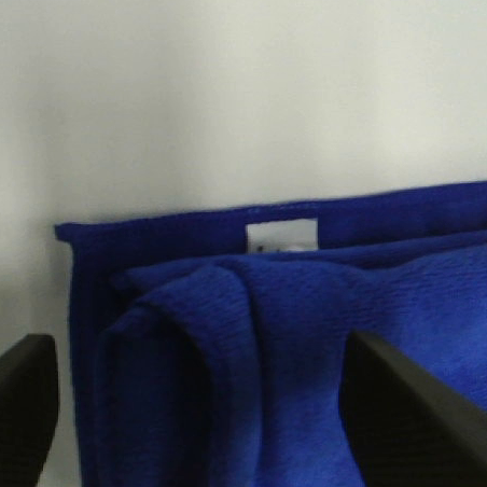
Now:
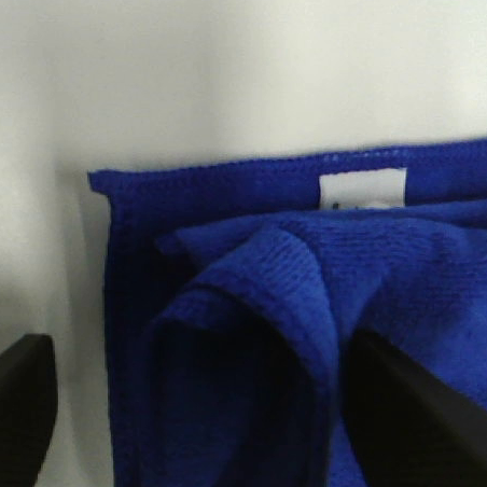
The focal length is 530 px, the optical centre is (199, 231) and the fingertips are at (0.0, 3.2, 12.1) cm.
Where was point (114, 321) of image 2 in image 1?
[77, 347]
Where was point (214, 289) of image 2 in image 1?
[154, 312]
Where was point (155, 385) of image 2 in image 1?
[109, 397]
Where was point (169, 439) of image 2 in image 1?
[123, 438]
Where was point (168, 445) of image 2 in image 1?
[120, 447]
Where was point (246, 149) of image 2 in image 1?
[187, 204]
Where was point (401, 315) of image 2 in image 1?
[308, 336]
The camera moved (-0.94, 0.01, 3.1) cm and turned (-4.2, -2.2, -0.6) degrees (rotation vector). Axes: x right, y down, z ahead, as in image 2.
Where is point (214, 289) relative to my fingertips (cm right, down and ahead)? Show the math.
Same point in image 1: (154, 312)
Lens distortion: small
Without the rotation = (154, 312) rotated by (4.2, 2.2, 0.6) degrees = (174, 272)
Parallax in x = 174 - 214 = -40 px
Pixels from centre = 174 - 199 = -25 px
Depth = (focal length * move right - pixels from centre * move ahead) / parallax = (530 * (-0.94) - (-25) * 3.1) / (-40) = (-498.2 - (-77.5)) / (-40) = -420.7 / (-40) = 10.5 cm
Right of the camera = (x - centre x) * depth / focal length = (214 - 199) * 10.5 / 530 = 0.3 cm
Down from the camera = (y - centre y) * depth / focal length = (289 - 231) * 10.5 / 530 = 1.1 cm
Offset = (right, down, depth) - fingertips = (0.3, 1.1, 10.5) - (0.0, 3.2, 12.1) = (0.3, -2.1, -1.6) cm
Between the fingers? no
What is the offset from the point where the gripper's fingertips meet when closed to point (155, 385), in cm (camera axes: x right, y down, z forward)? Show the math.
Same point in image 1: (109, 397)
Lens distortion: small
Without the rotation = (109, 397) rotated by (4.2, 2.2, 0.6) degrees = (130, 354)
Parallax in y = 354 - 385 = -31 px
Pixels from centre = 354 - 231 = 123 px
Depth = (focal length * move down - pixels from centre * move ahead) / parallax = (530 * 0.01 - 123 * 3.1) / (-31) = (5.3 - 381.3) / (-31) = -376 / (-31) = 12.1 cm
Right of the camera = (x - centre x) * depth / focal length = (155 - 199) * 12.1 / 530 = -1.0 cm
Down from the camera = (y - centre y) * depth / focal length = (385 - 231) * 12.1 / 530 = 3.5 cm
Offset = (right, down, depth) - fingertips = (-1.0, 3.5, 12.1) - (0.0, 3.2, 12.1) = (-1.0, 0.3, 0.0) cm
Between the fingers? yes
